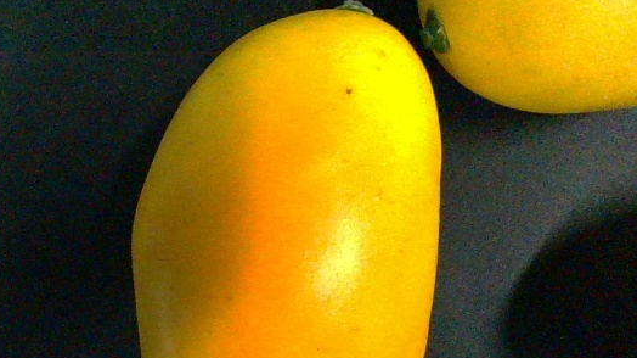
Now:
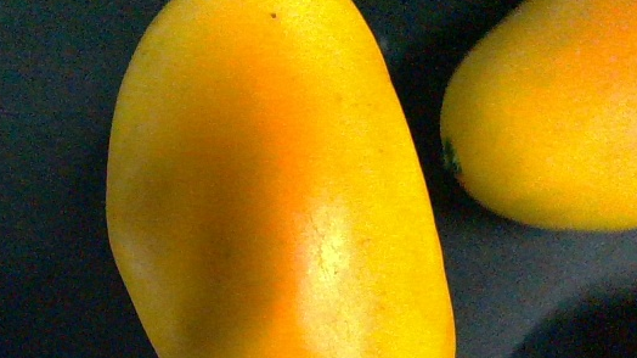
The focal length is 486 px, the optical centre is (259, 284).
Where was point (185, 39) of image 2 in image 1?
moved
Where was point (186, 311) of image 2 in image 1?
moved
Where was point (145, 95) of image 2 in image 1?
moved
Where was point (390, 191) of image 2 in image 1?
moved
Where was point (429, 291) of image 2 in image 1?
moved
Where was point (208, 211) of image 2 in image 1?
moved
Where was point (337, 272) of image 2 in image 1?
moved
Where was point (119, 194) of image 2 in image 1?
moved
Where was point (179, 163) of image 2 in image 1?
moved
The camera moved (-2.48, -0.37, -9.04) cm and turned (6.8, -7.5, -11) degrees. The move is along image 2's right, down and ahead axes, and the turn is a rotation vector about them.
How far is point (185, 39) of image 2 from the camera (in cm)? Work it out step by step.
Match in image 1: it moved, so can't triangulate
Depth by eye ≈ 7.4 cm
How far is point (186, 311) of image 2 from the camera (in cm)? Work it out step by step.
Match in image 1: it moved, so can't triangulate
Depth by eye ≈ 7.7 cm
